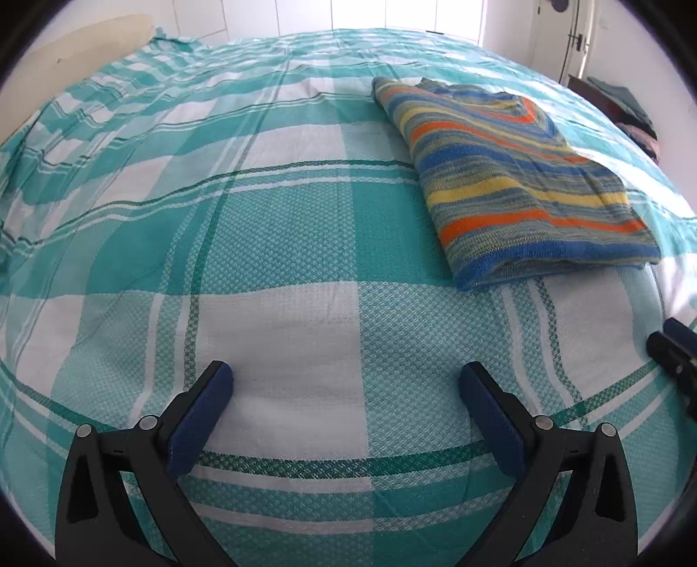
Depth to pixel <323, 469>, please. (in millimeters) Answer: 70 mm
Is it more than 200 mm from the camera to pixel <220, 384>? Yes or no? Answer: No
Is pixel <510, 287> nearer the camera than pixel <170, 197>, or is it the reverse? Answer: Pixel <510, 287>
